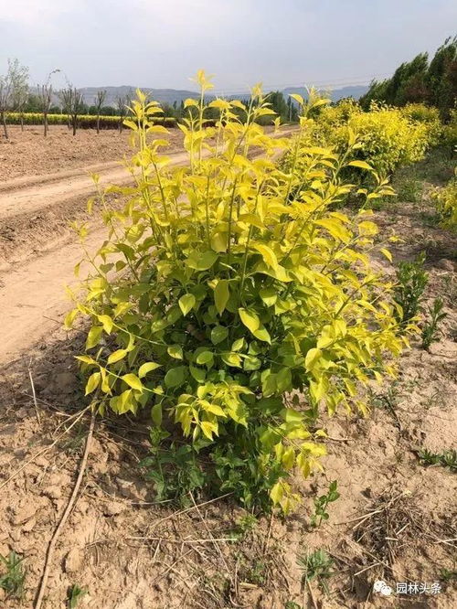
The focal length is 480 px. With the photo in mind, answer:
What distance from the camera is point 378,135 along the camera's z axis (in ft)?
24.6

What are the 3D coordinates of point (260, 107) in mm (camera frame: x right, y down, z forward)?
(110, -688, 1665)

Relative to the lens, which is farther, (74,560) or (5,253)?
(5,253)

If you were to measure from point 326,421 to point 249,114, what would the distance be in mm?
1803

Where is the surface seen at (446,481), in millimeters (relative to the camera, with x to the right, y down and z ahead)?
(1110, 900, 2426)

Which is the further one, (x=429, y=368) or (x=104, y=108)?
(x=104, y=108)

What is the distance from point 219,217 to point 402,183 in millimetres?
8067

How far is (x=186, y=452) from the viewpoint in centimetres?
212

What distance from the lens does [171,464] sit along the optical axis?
226cm

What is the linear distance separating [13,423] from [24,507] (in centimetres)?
53

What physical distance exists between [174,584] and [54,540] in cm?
51

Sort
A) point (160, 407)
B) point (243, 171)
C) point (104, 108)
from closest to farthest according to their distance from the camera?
point (243, 171) < point (160, 407) < point (104, 108)

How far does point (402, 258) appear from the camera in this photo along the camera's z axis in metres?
5.21

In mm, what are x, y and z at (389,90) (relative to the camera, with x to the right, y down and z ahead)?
(8579, -11398, 25344)

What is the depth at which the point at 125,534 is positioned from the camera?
2.02 m

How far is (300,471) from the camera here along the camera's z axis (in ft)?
7.95

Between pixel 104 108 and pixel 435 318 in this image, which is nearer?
pixel 435 318

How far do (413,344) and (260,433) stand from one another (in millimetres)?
2051

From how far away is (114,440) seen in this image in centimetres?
234

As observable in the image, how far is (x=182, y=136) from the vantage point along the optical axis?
22.1m

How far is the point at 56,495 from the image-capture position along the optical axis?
2078 millimetres

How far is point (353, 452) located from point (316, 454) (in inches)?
26.3

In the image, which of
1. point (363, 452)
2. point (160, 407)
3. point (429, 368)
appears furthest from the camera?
point (429, 368)
